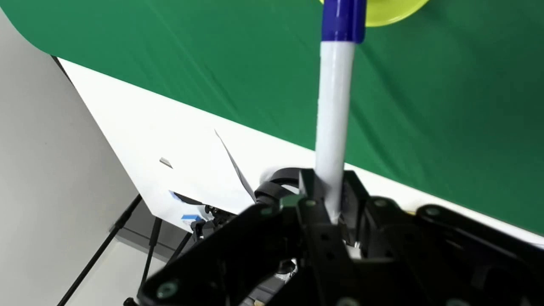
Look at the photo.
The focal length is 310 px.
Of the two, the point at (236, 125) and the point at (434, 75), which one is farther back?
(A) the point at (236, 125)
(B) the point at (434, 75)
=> A
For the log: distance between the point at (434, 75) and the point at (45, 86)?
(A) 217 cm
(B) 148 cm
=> B
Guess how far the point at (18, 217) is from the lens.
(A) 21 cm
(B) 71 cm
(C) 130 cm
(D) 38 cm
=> C
